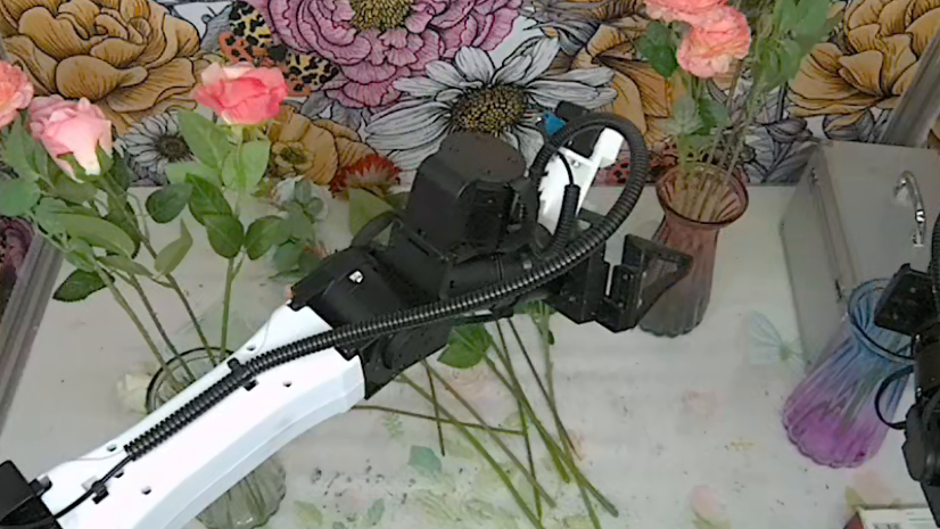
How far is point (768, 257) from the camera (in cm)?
116.7
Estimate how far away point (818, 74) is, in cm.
113.6
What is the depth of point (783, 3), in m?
0.85
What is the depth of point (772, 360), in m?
1.06
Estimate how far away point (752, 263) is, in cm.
115.9
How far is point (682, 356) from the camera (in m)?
1.07
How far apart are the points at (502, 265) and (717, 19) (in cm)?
38.9
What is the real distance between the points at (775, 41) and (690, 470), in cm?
46.5
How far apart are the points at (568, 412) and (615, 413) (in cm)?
5.5
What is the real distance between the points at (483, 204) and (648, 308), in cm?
17.2
